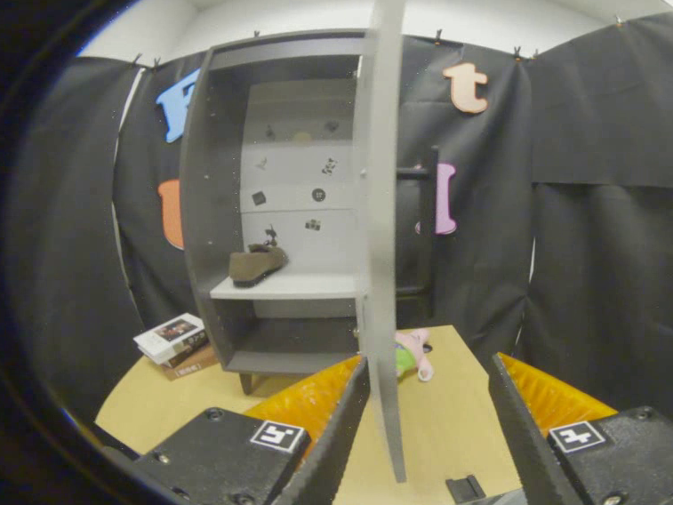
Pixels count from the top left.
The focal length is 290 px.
Q1. Find the real distance, not the image one, between the pink-green soft toy @ x=413, y=356 and the tan tabletop @ x=452, y=440.
A1. About 12.6 inches

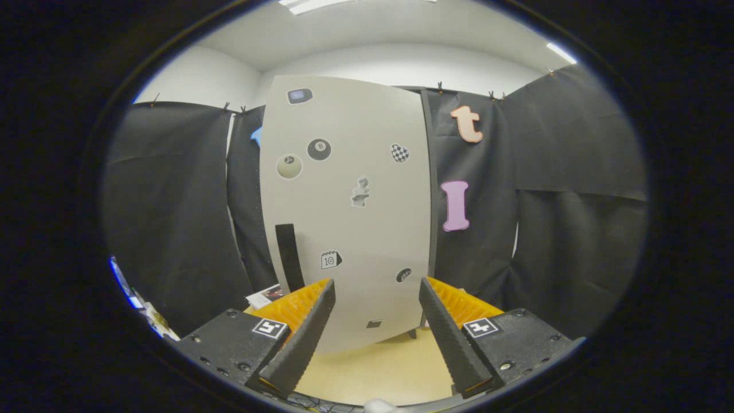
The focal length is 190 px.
Q2. Find the real distance, not the image one, between point x=227, y=136 and point x=455, y=281.
A2. About 76.1 inches

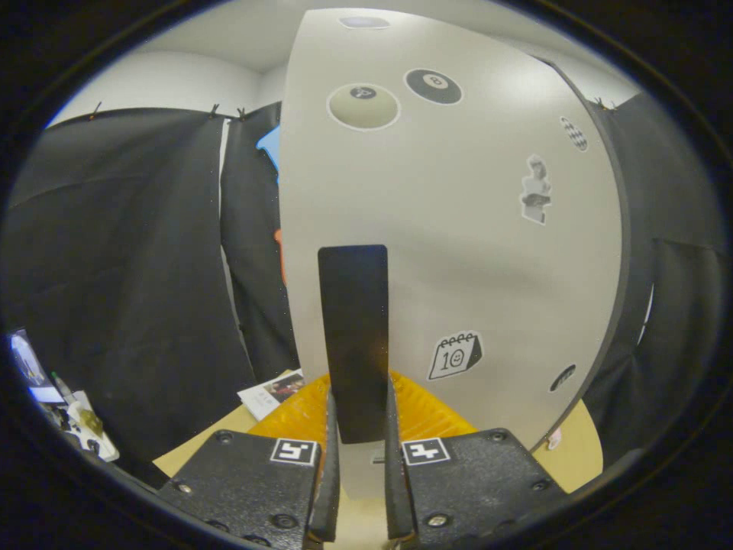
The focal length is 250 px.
Q3. Find the real distance, not the image one, between the grey figure sticker @ x=536, y=190 and the printed leaflet @ x=272, y=393.
A3. About 29.9 inches

